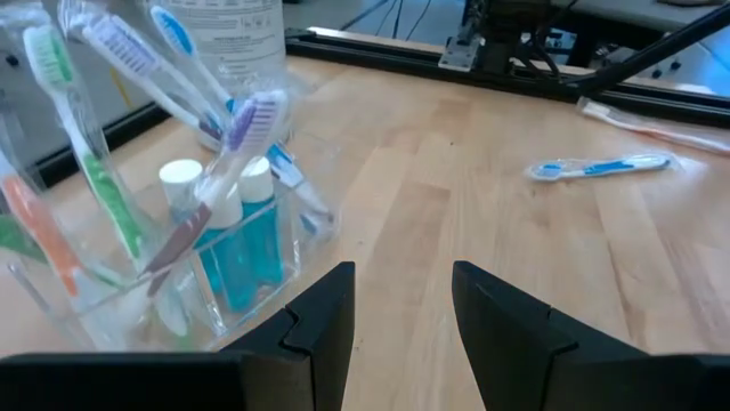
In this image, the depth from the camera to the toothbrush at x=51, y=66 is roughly 178 millimetres.
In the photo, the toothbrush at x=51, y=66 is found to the left of the gripper.
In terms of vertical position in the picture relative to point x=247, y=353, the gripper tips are further up.
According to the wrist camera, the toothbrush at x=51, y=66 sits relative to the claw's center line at 60 millimetres up.
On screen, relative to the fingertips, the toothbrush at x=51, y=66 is higher.
